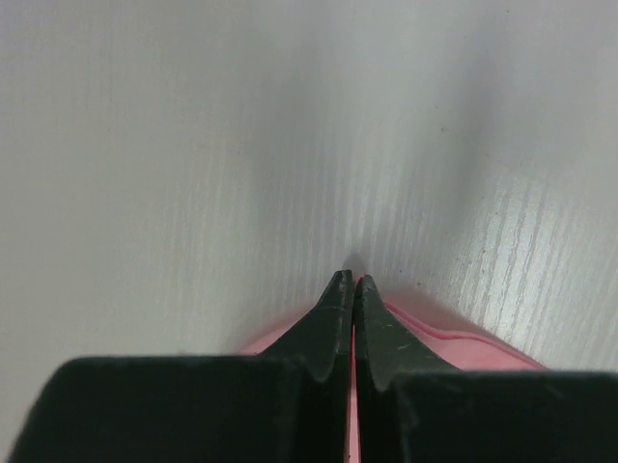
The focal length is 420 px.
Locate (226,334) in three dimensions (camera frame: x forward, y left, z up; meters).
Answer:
(0.159, 0.030, -0.038)

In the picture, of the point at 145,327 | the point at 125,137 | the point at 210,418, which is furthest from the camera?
the point at 145,327

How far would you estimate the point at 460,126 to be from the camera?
0.126 meters

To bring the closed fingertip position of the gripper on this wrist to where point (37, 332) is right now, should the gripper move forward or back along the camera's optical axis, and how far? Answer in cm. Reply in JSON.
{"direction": "forward", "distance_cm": 2.1}

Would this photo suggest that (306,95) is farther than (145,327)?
No

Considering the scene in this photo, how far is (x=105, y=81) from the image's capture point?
0.452 ft

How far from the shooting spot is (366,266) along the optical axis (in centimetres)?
14.3

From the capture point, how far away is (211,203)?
14.5 cm

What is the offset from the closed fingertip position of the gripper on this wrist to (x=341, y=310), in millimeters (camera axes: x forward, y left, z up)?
(-42, 7, -1)

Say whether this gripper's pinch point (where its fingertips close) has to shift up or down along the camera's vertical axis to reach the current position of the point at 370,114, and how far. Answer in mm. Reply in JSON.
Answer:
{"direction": "up", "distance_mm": 56}

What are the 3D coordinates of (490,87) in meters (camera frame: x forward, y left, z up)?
(0.121, -0.055, 0.044)

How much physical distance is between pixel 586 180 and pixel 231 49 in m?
0.119

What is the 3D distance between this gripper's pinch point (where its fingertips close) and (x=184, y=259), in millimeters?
60

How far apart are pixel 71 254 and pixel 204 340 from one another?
56 mm

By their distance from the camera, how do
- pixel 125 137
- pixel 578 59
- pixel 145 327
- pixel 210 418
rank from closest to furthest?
pixel 210 418 → pixel 578 59 → pixel 125 137 → pixel 145 327

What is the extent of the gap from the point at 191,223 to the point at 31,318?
7.7cm

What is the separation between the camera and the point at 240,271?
150 mm

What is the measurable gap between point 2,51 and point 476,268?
168 mm

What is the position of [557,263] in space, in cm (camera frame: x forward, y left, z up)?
(13.4, -8.5, -1.1)

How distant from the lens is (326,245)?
0.470 feet

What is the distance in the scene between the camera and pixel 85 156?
146 millimetres

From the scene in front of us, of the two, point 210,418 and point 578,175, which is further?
point 578,175

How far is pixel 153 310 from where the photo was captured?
0.524 ft

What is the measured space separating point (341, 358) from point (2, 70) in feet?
0.466

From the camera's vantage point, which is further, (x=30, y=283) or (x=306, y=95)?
(x=30, y=283)

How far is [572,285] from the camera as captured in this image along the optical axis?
0.442ft
